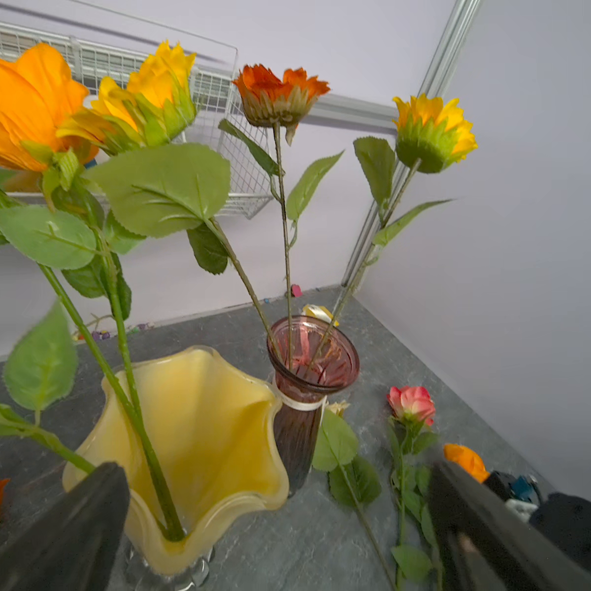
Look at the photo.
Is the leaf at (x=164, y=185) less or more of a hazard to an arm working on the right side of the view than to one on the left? less
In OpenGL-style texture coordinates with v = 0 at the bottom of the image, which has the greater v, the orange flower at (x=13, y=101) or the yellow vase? the orange flower
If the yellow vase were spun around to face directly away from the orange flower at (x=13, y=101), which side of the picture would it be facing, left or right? right
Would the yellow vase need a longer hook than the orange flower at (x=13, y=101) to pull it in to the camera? yes
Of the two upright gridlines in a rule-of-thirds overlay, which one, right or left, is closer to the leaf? left
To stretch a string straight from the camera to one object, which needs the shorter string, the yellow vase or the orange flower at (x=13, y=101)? the orange flower
